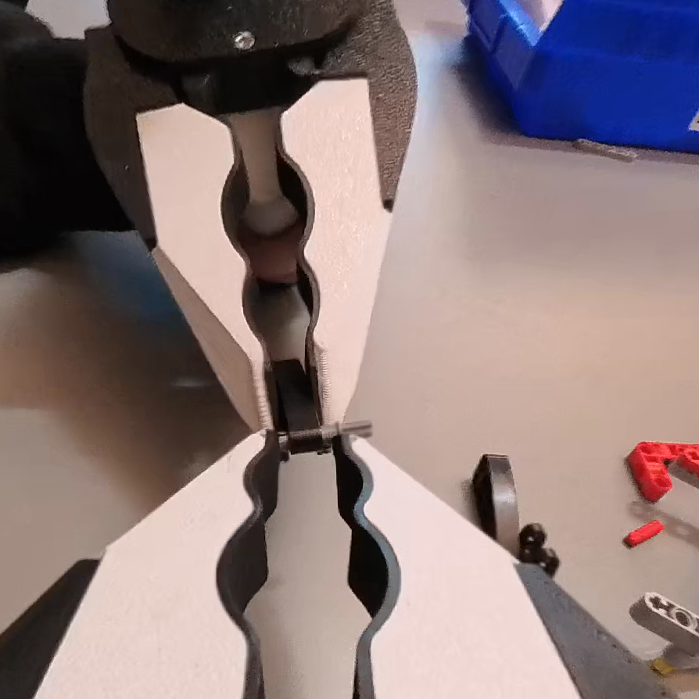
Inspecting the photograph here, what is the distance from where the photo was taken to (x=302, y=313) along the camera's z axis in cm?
28.8

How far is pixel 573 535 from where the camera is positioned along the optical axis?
217mm

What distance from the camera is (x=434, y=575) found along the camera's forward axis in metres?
0.087

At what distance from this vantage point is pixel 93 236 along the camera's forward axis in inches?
12.10

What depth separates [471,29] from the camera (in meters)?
0.587

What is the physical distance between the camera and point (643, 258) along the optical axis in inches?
14.72

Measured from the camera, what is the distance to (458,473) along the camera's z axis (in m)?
0.231

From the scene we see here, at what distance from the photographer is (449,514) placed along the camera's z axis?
102 millimetres
